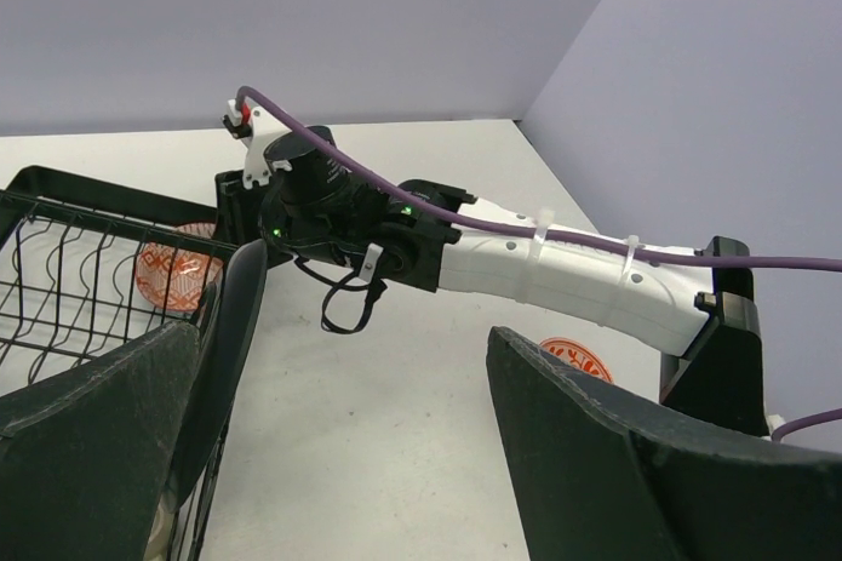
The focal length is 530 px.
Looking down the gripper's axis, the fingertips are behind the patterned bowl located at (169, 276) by 9.8 in.
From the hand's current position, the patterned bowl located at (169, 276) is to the left.
